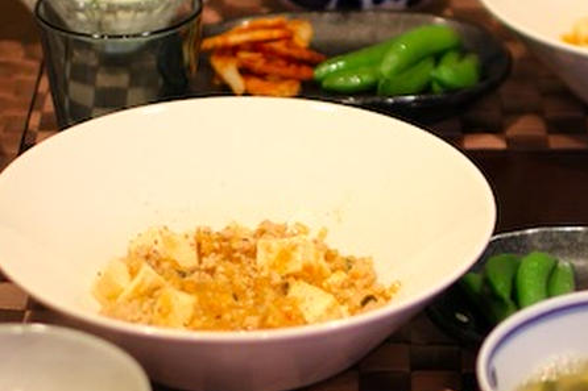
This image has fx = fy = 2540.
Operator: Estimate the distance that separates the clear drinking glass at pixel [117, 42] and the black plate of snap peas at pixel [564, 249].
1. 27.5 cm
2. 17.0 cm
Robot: 1.
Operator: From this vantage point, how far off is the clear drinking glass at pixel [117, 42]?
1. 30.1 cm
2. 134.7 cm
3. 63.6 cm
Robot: 2.
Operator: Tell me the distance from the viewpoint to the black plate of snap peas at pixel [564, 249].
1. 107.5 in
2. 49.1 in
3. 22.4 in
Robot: 2.
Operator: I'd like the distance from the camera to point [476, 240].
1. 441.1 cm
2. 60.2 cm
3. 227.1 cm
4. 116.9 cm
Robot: 4.
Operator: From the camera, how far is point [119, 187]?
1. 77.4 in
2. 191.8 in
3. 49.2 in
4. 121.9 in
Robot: 3.
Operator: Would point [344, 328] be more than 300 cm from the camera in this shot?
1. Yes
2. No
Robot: 2.
